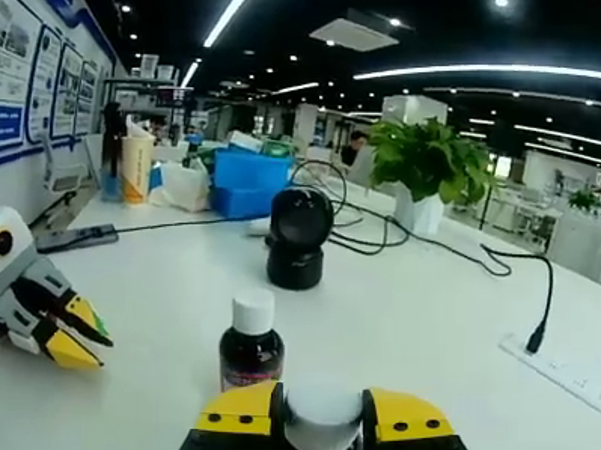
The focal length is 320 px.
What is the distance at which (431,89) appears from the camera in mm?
4987

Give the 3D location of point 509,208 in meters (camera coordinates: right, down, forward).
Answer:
(2.750, -0.241, 3.553)

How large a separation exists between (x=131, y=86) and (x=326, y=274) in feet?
20.485

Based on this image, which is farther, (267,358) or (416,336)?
(416,336)

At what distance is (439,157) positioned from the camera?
2.323 ft

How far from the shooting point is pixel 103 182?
71.4 cm

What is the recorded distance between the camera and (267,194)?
702 mm

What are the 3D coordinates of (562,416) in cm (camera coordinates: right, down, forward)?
(25.9, 19.5, 19.4)

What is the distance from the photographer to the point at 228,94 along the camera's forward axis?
5967 millimetres

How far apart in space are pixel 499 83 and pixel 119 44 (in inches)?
272.25

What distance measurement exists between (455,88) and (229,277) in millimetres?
5582

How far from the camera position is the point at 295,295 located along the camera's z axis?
0.423m

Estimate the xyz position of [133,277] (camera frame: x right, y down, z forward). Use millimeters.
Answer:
(-237, 71, 400)

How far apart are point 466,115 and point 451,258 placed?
550.6cm

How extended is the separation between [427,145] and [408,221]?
0.730 ft

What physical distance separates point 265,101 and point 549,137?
5.318 m

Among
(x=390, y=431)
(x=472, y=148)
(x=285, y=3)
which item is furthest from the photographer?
(x=285, y=3)

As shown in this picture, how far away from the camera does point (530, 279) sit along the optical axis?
1.874ft

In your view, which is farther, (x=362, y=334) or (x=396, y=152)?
(x=396, y=152)

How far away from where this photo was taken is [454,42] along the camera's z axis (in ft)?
10.840

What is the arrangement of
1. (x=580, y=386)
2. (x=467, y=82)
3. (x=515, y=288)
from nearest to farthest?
(x=580, y=386)
(x=515, y=288)
(x=467, y=82)

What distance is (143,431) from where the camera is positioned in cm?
17.8

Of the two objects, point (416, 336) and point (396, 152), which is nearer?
point (416, 336)
